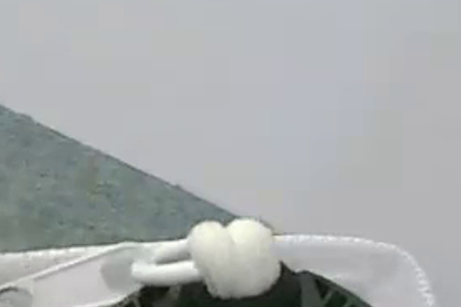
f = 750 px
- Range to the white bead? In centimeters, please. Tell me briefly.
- I'd say 12.5 cm.
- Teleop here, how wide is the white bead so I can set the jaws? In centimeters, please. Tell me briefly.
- Looks like 1.4 cm.
